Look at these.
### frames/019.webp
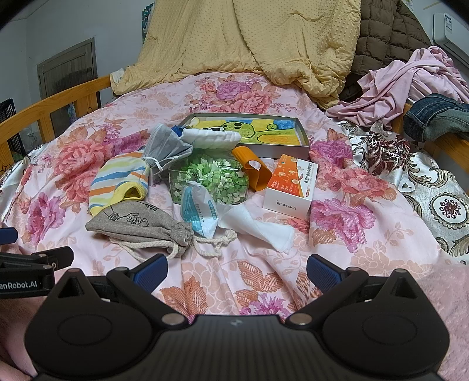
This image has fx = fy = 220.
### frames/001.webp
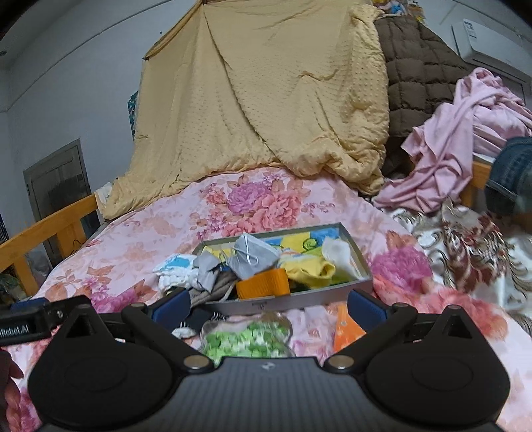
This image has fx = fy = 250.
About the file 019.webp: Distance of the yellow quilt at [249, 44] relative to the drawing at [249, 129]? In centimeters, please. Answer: Close to 54.2 centimeters.
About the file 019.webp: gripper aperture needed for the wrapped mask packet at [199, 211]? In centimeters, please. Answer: Best guess: 5.1 centimeters.
